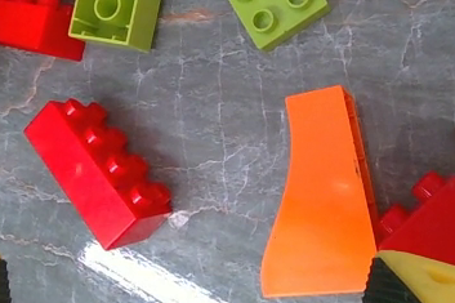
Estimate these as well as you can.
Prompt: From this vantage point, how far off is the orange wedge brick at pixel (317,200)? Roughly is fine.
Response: about 16 centimeters

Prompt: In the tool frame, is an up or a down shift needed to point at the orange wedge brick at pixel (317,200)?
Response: down

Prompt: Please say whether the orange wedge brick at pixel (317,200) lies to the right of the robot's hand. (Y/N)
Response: Y

